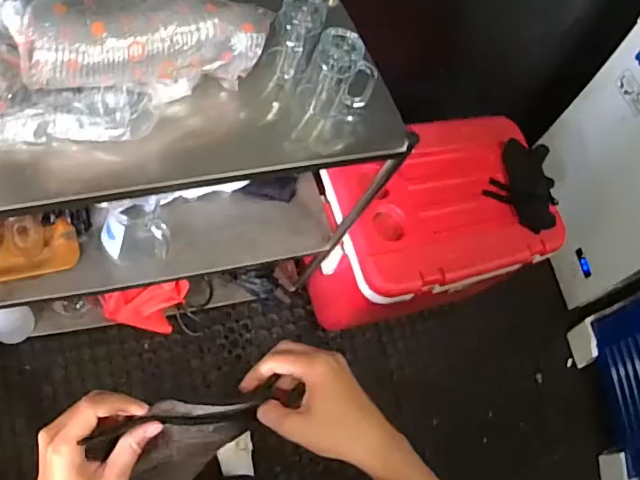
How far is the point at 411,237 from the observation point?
1.220 m

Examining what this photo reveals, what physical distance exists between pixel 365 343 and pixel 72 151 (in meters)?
1.024

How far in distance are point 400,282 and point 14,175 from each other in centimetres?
78.6

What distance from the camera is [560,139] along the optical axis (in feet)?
5.197

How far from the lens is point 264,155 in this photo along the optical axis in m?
0.794

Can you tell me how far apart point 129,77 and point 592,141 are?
139.0cm

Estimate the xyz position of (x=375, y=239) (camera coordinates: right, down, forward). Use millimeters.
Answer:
(120, -1, 1179)

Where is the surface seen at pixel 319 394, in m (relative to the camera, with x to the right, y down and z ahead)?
(0.003, 0.112, 0.398)

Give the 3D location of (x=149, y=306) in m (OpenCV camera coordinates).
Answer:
(-0.357, 0.144, 1.133)

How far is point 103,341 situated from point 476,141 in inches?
42.40

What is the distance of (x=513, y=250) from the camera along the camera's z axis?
4.242 feet

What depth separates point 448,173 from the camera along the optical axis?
1.334 m

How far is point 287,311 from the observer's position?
4.796ft

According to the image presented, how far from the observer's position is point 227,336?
140.4cm

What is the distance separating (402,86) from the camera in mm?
1141

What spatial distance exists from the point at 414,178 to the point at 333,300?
0.343m

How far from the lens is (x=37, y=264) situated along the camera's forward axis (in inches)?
37.37
